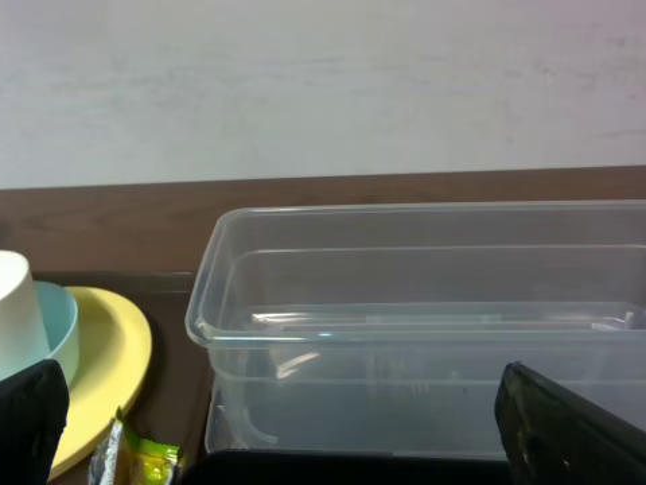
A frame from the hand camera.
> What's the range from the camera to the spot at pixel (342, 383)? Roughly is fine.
23 cm
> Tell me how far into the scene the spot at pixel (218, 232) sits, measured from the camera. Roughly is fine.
28 cm
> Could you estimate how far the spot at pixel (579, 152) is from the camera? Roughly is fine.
61 cm
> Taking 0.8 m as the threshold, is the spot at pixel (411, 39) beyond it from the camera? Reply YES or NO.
NO
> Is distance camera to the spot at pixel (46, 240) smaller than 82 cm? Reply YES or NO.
YES
